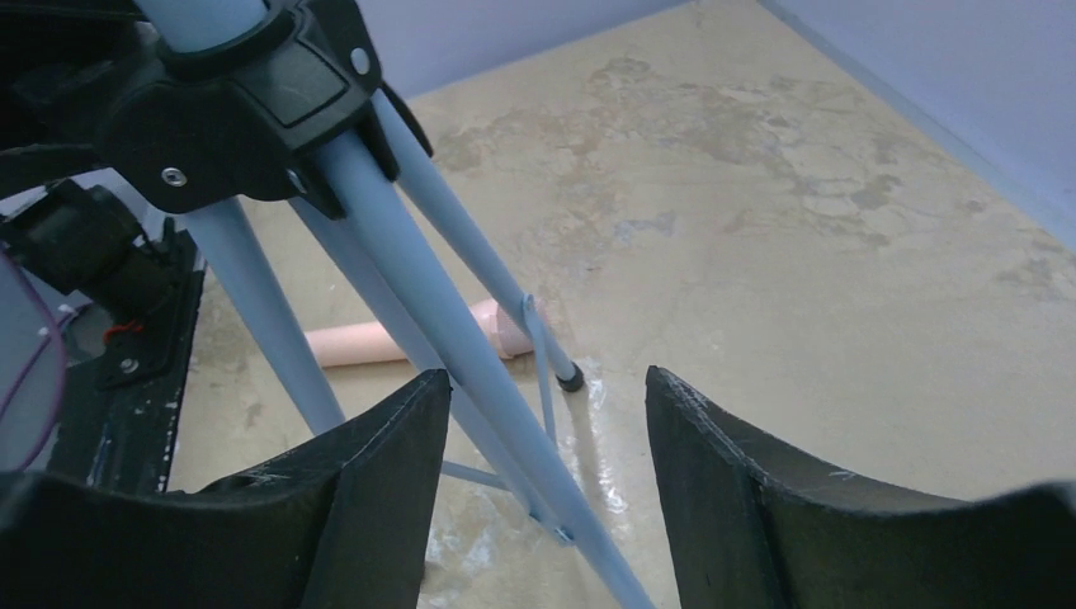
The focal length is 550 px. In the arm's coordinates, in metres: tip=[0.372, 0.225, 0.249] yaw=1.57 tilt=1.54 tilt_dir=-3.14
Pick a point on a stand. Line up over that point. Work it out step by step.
Stand: pixel (322, 155)
Spot straight below the gripper: (584, 521)
Error right in the picture ≈ -0.048 m
Error up in the picture ≈ 0.050 m
Picture right, in the arm's axes = (cos(yaw), sin(yaw)) = (cos(1.57), sin(1.57)) = (0.001, 1.000)
Picture up, in the arm's axes = (-sin(yaw), cos(yaw)) = (-1.000, 0.001)
Move = error right · picture right + error up · picture up = -0.048 · (0.001, 1.000) + 0.050 · (-1.000, 0.001) = (-0.050, -0.048) m
Target = tip + move = (0.372, 0.225) + (-0.050, -0.048) = (0.322, 0.177) m
Length of the move = √((-0.050)² + (-0.048)²) = 0.069 m
Lined up before the move (within 0.02 m)? 0.069 ≥ 0.02, so no
